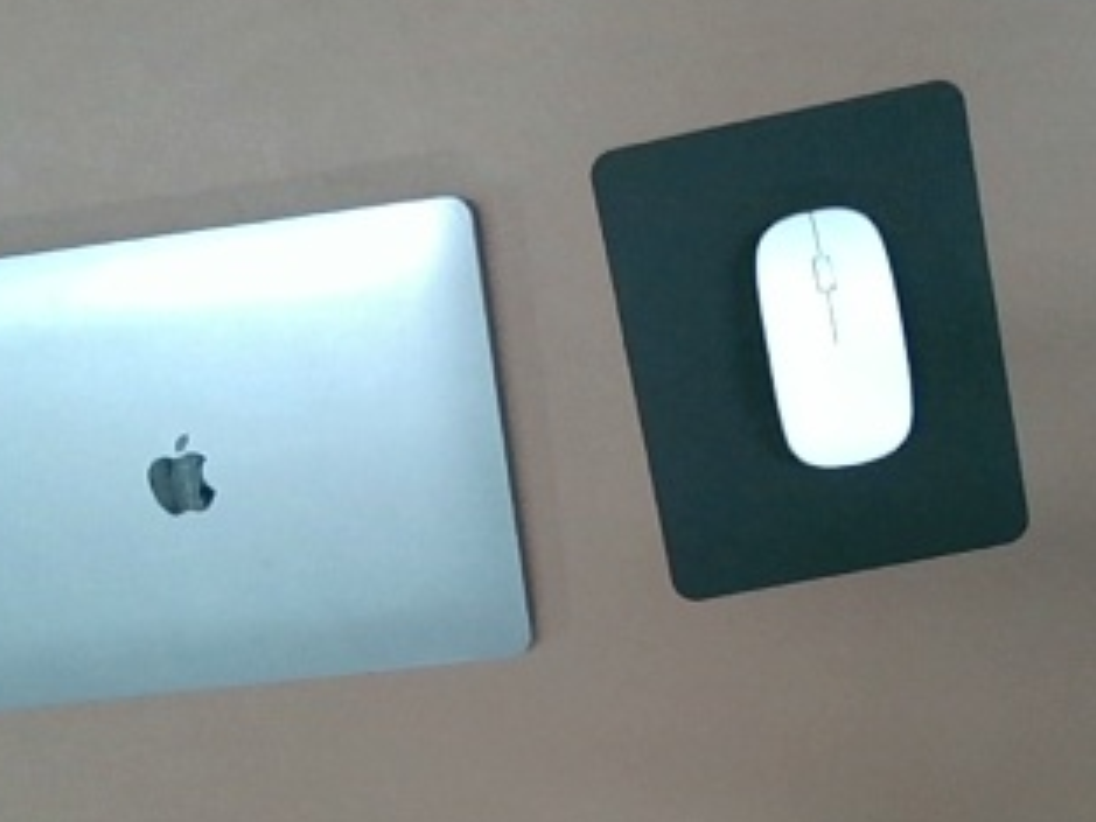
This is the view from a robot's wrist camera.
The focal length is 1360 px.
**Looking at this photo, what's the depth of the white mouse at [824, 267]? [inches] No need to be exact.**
approximately 23in

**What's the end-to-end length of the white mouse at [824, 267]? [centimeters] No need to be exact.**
approximately 11cm

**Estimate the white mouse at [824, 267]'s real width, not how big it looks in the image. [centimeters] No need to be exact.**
approximately 6cm

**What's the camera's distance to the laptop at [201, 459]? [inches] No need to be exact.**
approximately 25in

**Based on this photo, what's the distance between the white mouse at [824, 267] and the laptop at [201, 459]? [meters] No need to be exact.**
approximately 0.29m

